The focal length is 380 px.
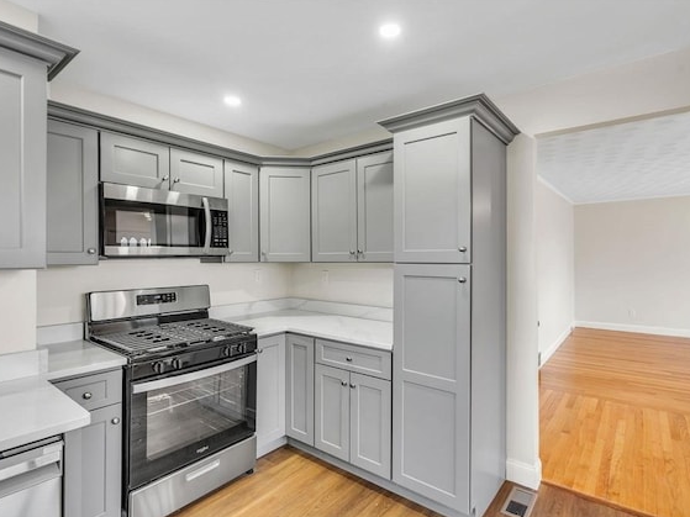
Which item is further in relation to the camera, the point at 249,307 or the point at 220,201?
the point at 249,307

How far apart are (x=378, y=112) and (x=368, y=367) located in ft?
6.18

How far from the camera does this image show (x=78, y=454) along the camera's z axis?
6.18ft

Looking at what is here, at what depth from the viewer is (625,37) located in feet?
6.12

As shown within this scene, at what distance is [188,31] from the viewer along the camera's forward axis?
1.92 metres

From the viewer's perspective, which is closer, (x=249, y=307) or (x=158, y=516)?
(x=158, y=516)

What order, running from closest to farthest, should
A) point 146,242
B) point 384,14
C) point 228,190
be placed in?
point 384,14 < point 146,242 < point 228,190

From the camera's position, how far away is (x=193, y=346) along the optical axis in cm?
229

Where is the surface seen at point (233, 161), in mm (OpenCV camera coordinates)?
(-887, -783, 3098)

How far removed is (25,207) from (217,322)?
1.49 m

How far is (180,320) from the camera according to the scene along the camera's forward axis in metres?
2.95

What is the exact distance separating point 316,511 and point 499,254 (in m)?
1.90

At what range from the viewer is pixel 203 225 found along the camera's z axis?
2811 mm

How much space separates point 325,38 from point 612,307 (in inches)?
307

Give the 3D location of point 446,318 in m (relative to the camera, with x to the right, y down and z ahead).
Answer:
(0.57, 0.34, 2.11)

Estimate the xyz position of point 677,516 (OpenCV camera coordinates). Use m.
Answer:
(1.89, 1.47, 2.11)

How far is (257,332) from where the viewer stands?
107 inches

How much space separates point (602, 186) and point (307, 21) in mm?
5686

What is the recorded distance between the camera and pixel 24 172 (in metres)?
1.63

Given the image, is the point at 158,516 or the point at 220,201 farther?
the point at 220,201

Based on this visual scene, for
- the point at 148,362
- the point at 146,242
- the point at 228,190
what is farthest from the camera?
the point at 228,190

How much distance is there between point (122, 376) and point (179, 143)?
62.0 inches

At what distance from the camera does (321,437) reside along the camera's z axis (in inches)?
106
